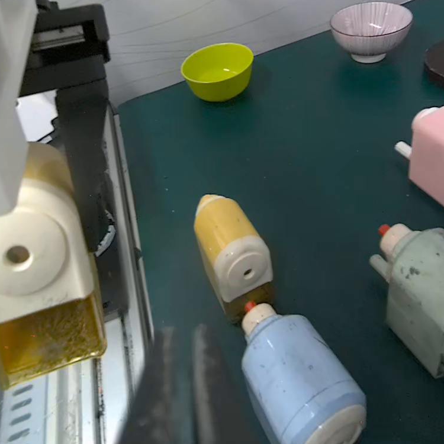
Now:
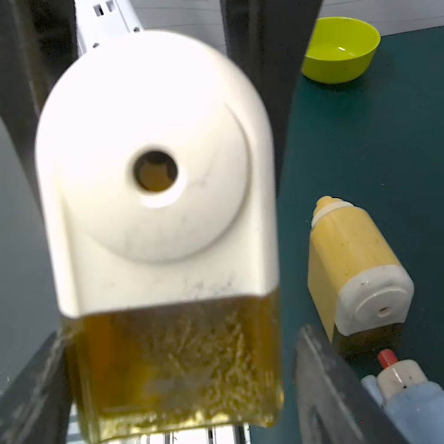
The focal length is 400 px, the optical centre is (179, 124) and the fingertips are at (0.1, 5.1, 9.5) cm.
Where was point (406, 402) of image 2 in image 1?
[256, 332]
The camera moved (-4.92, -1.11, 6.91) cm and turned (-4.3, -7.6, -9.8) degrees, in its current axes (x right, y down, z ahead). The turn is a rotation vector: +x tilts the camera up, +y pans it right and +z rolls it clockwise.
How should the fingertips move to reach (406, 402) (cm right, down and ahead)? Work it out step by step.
Match in image 1: (256, 332)
Lens distortion: small
With the camera's turn undone = (256, 332) rotated by (4.3, 7.6, 9.8) degrees = (274, 315)
Disparity in x = 274 − 406 = -132 px
Pixels from centre = 274 − 179 = 95 px
Depth = (focal length × move right − pixels from centre × move ahead) / disparity = (400 × (-4.92) − 95 × 6.91) / (-132) = (-1968 − 656.45) / (-132) = -2624.45 / (-132) = 19.9 cm
Right of the camera ≈ 11.3 cm
Down from the camera ≈ 12.9 cm
From the fingertips = (right, down, depth) − fingertips = (11.3, 12.9, 19.9) − (0.1, 5.1, 9.5) = (11.2, 7.8, 10.4) cm
Between the fingers? no
